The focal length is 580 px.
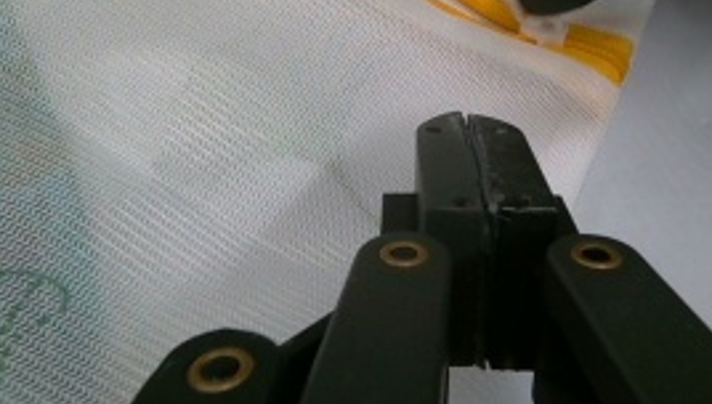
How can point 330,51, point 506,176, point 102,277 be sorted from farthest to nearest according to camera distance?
point 330,51 > point 102,277 > point 506,176

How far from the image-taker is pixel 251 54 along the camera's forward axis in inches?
4.41

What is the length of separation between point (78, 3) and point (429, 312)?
95mm

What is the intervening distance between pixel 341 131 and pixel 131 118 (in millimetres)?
37

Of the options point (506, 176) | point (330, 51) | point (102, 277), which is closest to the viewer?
point (506, 176)

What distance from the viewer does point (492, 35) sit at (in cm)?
12.7

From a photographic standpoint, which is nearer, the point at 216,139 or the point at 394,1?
the point at 216,139

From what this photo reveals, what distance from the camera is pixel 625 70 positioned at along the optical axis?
13.0cm

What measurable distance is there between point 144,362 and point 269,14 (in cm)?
6.9

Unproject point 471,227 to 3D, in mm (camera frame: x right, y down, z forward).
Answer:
(12, 3, 61)

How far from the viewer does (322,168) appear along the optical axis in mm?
107

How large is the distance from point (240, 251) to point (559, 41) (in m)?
0.087

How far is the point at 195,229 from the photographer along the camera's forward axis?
9.7 cm

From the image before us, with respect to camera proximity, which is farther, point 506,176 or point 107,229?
point 107,229

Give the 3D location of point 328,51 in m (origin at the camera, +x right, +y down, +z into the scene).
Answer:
(-0.006, -0.031, 0.116)

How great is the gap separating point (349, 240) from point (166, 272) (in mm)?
30

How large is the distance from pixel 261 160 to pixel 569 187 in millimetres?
62

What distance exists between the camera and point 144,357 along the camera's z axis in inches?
3.40

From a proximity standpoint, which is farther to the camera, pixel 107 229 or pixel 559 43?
pixel 559 43

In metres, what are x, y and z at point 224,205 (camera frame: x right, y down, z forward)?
(-0.022, 0.000, 0.100)

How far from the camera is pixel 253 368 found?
0.148 ft

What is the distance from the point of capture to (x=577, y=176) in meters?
0.118

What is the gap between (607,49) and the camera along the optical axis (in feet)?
0.429
